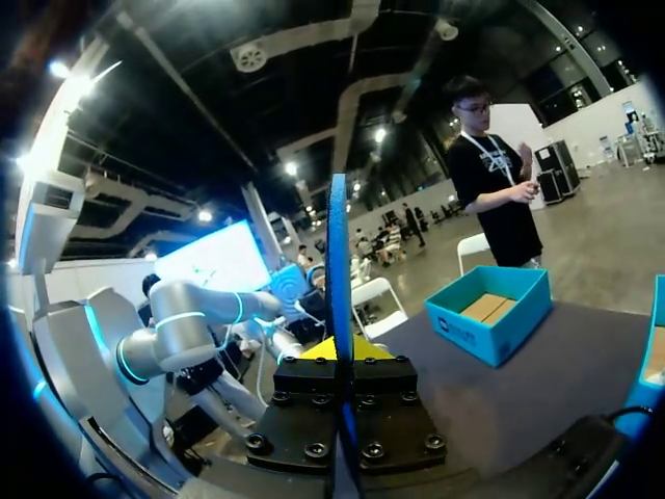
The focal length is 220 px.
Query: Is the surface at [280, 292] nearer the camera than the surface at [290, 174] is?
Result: yes
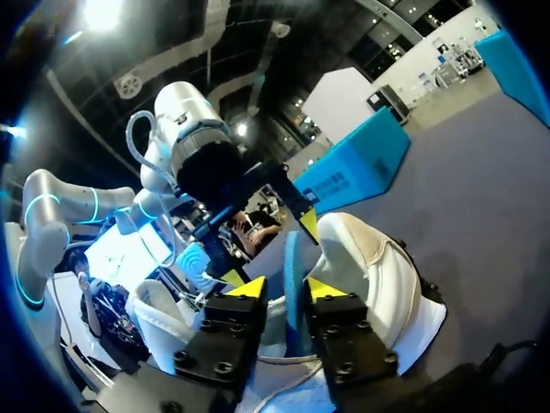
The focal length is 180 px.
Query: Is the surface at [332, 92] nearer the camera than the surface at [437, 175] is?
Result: no
